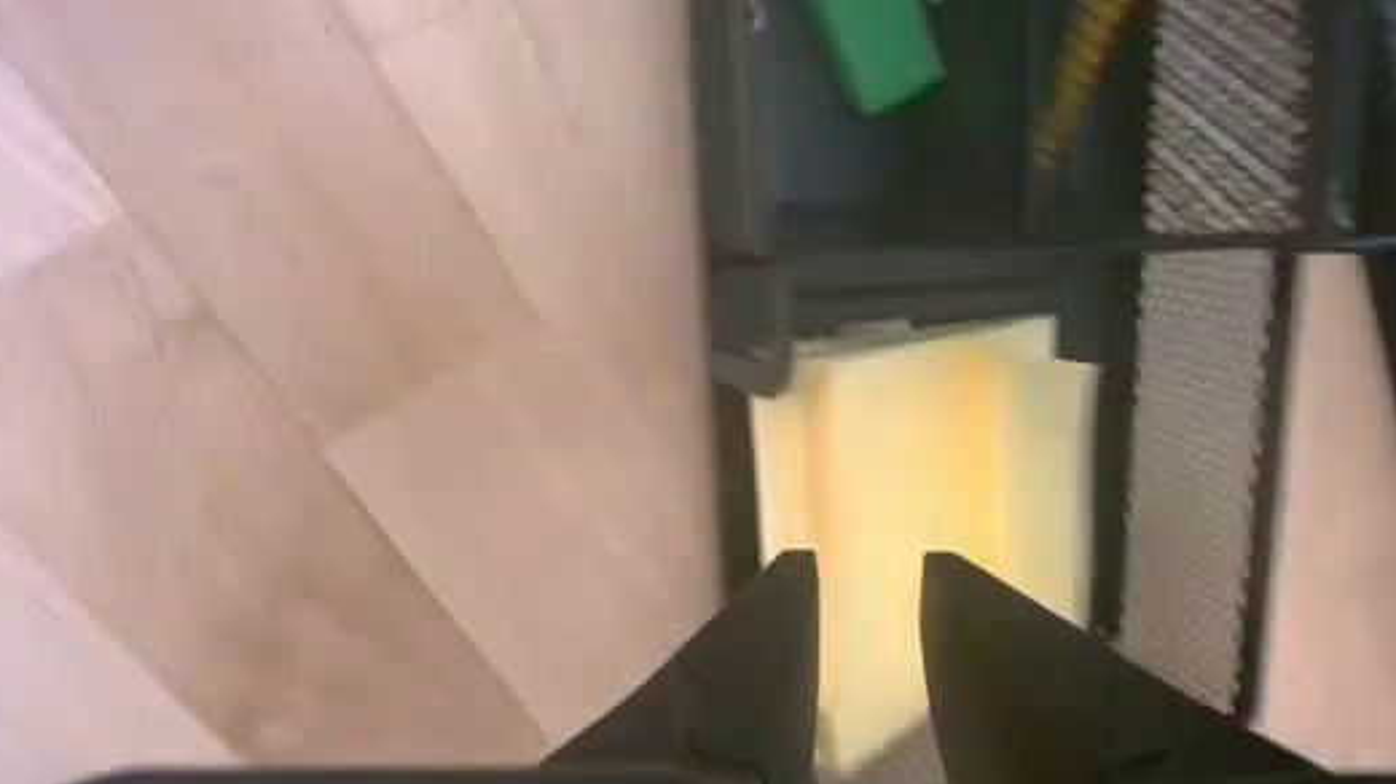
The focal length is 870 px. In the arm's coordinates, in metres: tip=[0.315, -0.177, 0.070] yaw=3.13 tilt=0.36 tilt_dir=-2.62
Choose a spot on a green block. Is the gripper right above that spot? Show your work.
Green block: at (884, 84)
Spot straight below the gripper: (727, 474)
Gap right in the picture ≈ 0.029 m
Gap up in the picture ≈ 0.077 m
Picture right, in the arm's axes = (cos(yaw), sin(yaw)) = (cos(3.13), sin(3.13)) = (-1.000, 0.012)
Picture up, in the arm's axes = (-sin(yaw), cos(yaw)) = (-0.012, -1.000)
Move = gap right * picture right + gap up * picture up = 0.029 * (-1.000, 0.012) + 0.077 * (-0.012, -1.000) = (-0.030, -0.077) m
Goal = tip + move = (0.315, -0.177) + (-0.030, -0.077) = (0.285, -0.254) m
Length of the move = sqrt((-0.030)^2 + (-0.077)^2) = 0.083 m
Lined up (within 0.02 m)? 0.083 >= 0.02, so no
